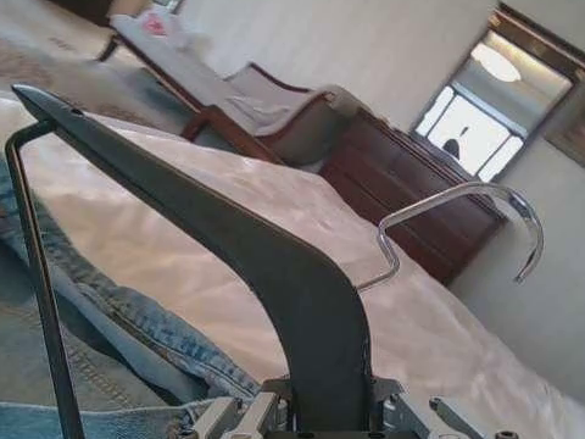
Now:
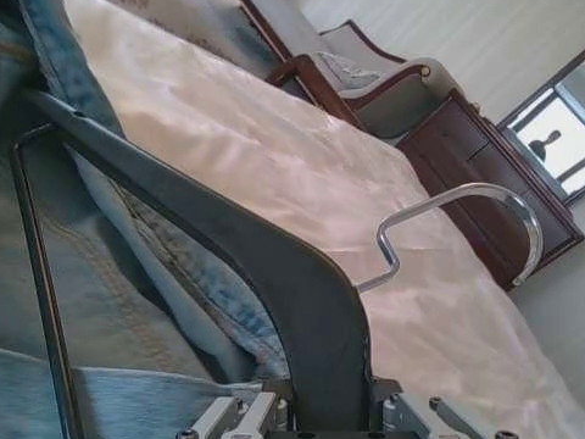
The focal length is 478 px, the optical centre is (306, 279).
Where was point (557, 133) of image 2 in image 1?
[467, 129]
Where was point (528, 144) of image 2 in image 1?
[441, 144]
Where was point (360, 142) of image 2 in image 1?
[277, 176]
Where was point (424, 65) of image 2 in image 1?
[328, 91]
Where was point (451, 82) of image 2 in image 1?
[356, 102]
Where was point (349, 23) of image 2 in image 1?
[251, 65]
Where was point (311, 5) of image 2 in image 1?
[212, 55]
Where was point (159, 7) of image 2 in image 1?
[62, 84]
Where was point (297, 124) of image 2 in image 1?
[214, 173]
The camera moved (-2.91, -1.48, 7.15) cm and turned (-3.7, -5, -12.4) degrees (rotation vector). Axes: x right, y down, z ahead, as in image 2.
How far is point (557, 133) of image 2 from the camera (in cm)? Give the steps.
In image 1: (467, 129)
Lens distortion: small
With the camera's turn undone = (467, 129) rotated by (3.7, 5, 12.4) degrees = (553, 134)
Disparity in x = 553 − 557 = -4 px, too small to triangulate
Estimated depth ≈ 297.0 cm
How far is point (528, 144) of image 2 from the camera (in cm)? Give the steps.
In image 1: (441, 144)
Lens distortion: small
With the camera's turn undone = (441, 144) rotated by (3.7, 5, 12.4) degrees = (521, 144)
Disparity in x = 521 − 528 = -7 px, too small to triangulate
Estimated depth ≈ 305.7 cm
